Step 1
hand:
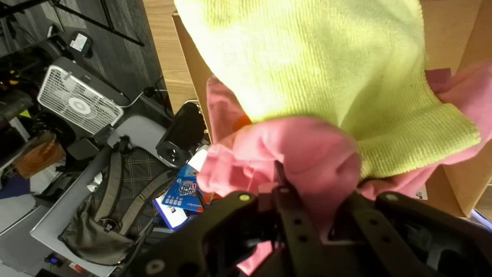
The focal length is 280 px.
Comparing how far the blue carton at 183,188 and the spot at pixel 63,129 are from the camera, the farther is the spot at pixel 63,129.
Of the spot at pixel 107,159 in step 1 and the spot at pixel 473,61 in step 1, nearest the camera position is the spot at pixel 473,61 in step 1.
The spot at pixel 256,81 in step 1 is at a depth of 15.3 cm.
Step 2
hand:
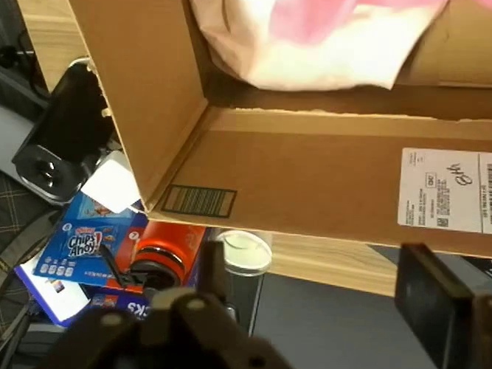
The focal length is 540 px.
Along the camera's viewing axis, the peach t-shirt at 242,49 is 66.2 cm out.
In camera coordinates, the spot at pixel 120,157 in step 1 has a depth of 142.1 cm.
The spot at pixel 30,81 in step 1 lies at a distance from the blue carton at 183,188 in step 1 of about 191.3 cm.
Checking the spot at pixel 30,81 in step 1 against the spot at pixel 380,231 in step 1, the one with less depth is the spot at pixel 380,231 in step 1.
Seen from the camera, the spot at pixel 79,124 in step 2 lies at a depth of 73.5 cm.
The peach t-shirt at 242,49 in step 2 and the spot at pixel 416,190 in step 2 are 27.1 cm apart.
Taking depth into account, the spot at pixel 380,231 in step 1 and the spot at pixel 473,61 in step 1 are 56.7 cm apart.
